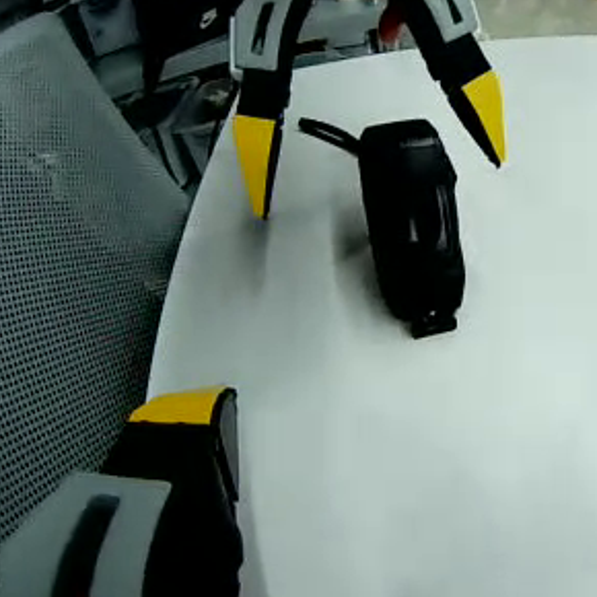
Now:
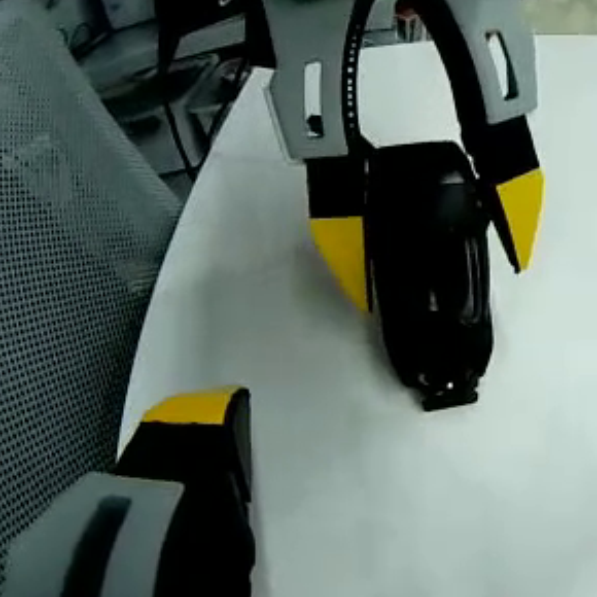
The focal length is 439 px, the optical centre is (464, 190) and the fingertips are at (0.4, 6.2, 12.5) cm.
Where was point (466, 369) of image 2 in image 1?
[446, 303]
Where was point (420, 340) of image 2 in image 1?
[405, 271]
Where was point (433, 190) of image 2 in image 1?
[409, 151]
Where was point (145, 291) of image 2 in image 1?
[160, 291]
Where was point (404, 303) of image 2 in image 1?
[390, 236]
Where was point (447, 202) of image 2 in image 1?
[420, 160]
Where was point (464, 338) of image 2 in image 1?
[441, 273]
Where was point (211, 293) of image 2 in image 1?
[219, 292]
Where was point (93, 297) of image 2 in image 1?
[111, 297]
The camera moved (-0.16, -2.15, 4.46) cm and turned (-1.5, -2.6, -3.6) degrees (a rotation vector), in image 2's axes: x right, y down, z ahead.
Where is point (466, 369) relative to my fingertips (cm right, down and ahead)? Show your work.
In image 1: (446, 303)
Lens distortion: too large to triangulate
Depth ≈ 16.3 cm
Right of the camera ≈ 0.1 cm
Down from the camera ≈ 7.1 cm
Offset = (right, down, depth) − fingertips = (0.1, 7.1, 16.3) − (0.4, 6.2, 12.5) = (-0.3, 0.9, 3.8) cm
Would the fingertips close on that exact spot? no
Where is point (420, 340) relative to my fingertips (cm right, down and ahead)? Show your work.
In image 1: (405, 271)
Lens distortion: too large to triangulate
Depth ≈ 15.8 cm
Right of the camera ≈ -1.6 cm
Down from the camera ≈ 5.7 cm
Offset = (right, down, depth) − fingertips = (-1.6, 5.7, 15.8) − (0.4, 6.2, 12.5) = (-2.0, -0.5, 3.3) cm
Would the fingertips close on that exact spot? no
